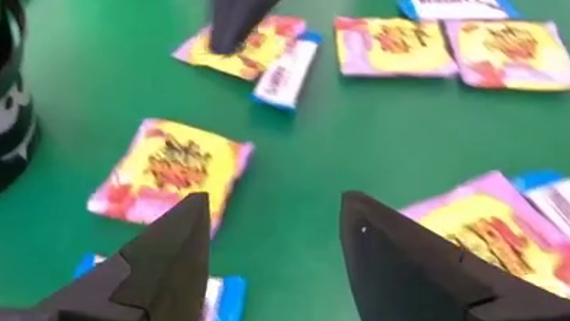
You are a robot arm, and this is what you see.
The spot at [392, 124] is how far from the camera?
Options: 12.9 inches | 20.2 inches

12.9 inches

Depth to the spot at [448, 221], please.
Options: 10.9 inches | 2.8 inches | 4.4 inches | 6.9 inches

10.9 inches

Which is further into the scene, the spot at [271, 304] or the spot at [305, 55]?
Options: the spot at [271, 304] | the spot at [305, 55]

the spot at [305, 55]

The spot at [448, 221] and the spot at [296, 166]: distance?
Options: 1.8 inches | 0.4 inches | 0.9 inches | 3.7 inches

3.7 inches

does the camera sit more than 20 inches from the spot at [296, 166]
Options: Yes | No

No

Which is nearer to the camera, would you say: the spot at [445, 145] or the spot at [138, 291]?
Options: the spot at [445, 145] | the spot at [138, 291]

the spot at [138, 291]

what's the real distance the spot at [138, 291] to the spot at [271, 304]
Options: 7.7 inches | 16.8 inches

7.7 inches

